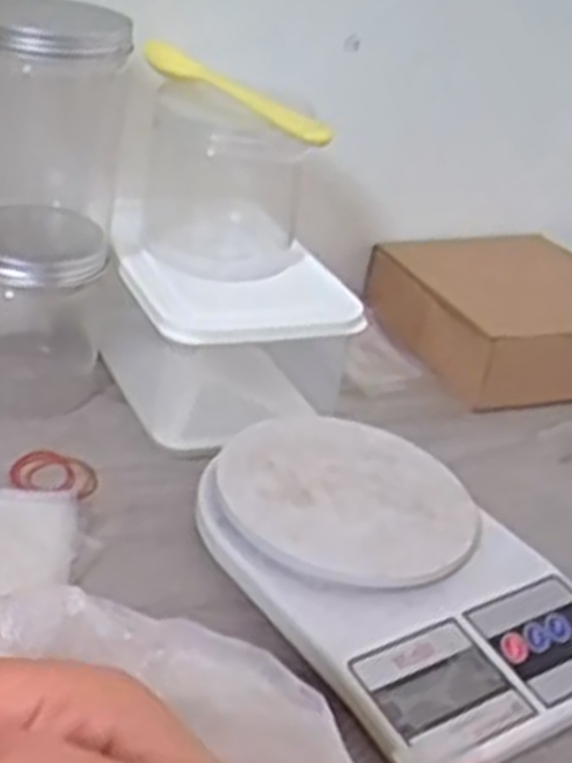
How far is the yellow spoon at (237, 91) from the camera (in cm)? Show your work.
Edge pixels: (143, 48), (329, 141)
Real size across the view ≈ 12.1 cm
Size in the image = √((329 − 143)² + (141 − 48)²) = 208 px
Focal length ≈ 1080 px
Depth = focal length × real size / size in the image = 1080 × 12.1 / 208 = 62.8 cm
